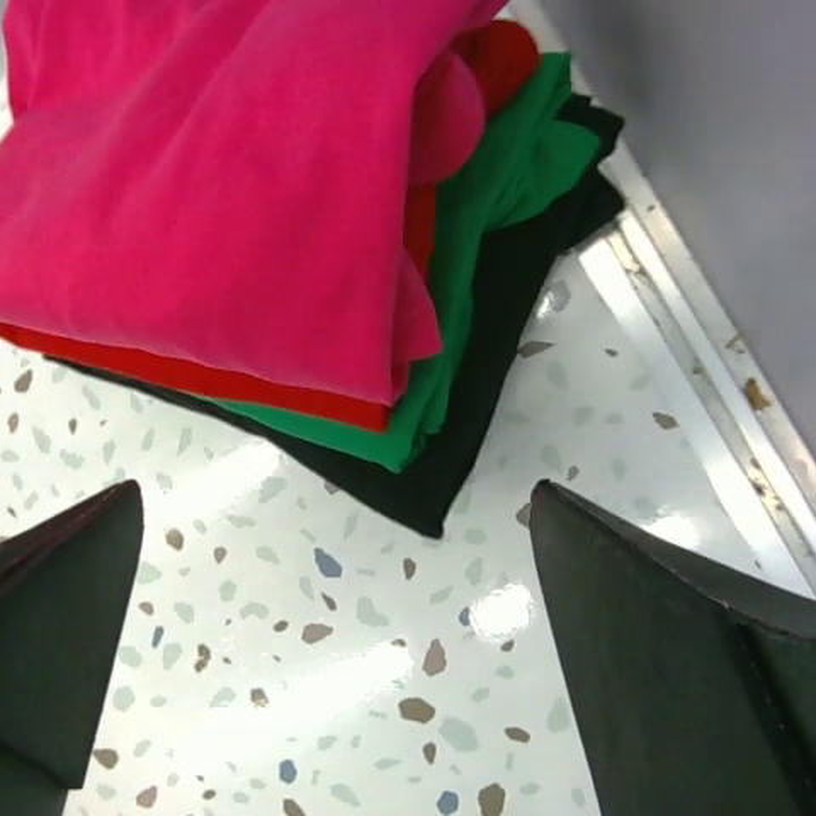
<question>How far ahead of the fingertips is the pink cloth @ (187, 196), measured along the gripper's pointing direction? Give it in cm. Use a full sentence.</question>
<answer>Only counting the approach direction, the pink cloth @ (187, 196) is forward of the fingertip plane by 12 centimeters.</answer>
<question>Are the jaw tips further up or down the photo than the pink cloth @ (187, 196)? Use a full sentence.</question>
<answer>The jaw tips are further down in the photo.</answer>
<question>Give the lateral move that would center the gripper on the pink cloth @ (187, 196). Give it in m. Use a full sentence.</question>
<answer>Measured sideways from the fingers, the position of the pink cloth @ (187, 196) is 0.05 meters left.</answer>
